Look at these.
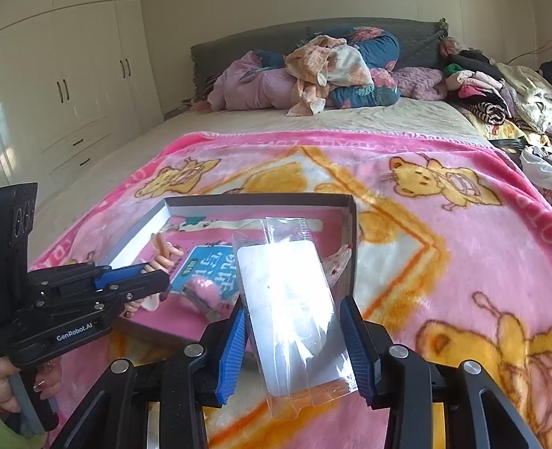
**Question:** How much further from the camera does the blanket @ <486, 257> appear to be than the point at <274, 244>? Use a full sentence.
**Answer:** The distance from the camera to the blanket @ <486, 257> minus the distance to the point at <274, 244> comes out to 0.096 m.

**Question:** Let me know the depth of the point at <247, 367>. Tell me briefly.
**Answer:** The point at <247, 367> sits 0.183 m from the camera.

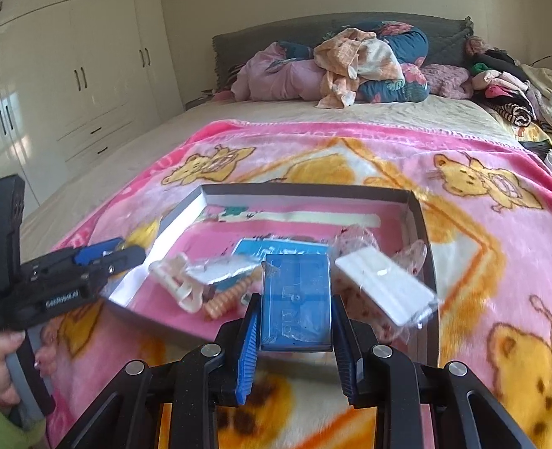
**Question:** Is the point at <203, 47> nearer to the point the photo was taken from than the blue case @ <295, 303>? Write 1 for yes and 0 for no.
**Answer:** 0

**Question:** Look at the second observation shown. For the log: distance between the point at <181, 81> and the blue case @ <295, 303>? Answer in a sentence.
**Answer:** As the crow flies, the point at <181, 81> to the blue case @ <295, 303> is 3.139 m.

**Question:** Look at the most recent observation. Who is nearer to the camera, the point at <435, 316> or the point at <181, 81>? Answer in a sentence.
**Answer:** Comparing the point at <435, 316> with the point at <181, 81>, the nearer to the camera is the point at <435, 316>.

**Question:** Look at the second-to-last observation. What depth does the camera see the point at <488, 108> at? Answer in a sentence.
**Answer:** The distance from the camera to the point at <488, 108> is 0.908 m.

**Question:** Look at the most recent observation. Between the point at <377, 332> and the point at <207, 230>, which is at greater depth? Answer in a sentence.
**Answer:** Between the point at <377, 332> and the point at <207, 230>, the object deeper in the scene is the point at <207, 230>.

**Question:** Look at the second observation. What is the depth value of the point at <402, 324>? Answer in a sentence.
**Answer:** In camera coordinates, the point at <402, 324> has a depth of 0.131 m.

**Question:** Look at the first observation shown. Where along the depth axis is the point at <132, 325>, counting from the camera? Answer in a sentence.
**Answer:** The point at <132, 325> has a depth from the camera of 0.197 m.

